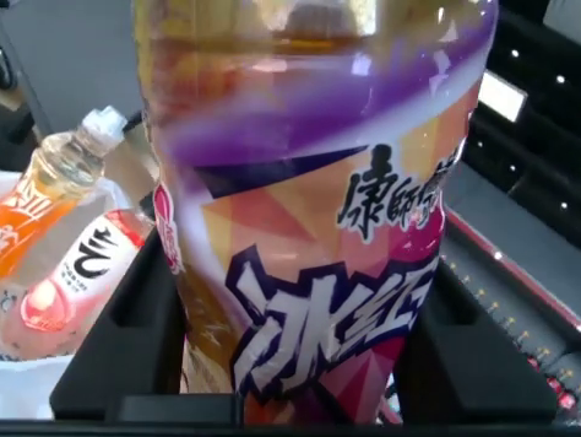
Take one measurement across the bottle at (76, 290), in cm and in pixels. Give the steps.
True size ≈ 17.5 cm
Endpoints: (18, 355), (144, 216)
Apparent size = √((144 - 18)² + (355 - 216)²) = 188 px
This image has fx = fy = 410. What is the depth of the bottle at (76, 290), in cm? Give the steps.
Depth = focal length · true size / apparent size = 410 · 17.5 / 188 = 38.2 cm
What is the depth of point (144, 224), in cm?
37.6
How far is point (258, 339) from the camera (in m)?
0.078
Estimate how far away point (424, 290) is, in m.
0.081
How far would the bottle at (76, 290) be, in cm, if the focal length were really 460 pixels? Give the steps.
Depth = focal length · true size / apparent size = 460 · 17.5 / 188 = 42.8 cm
